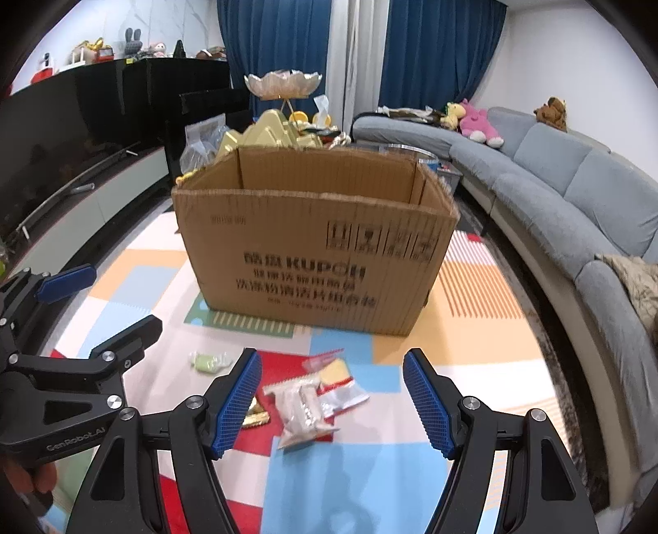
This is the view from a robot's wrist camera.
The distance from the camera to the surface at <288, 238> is 18.9 cm.
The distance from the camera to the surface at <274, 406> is 20.1 cm.
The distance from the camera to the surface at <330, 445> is 17.9 cm.
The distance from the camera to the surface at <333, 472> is 16.1 cm.
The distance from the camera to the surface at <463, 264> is 37.3 cm.
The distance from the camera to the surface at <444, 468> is 15.9 cm.
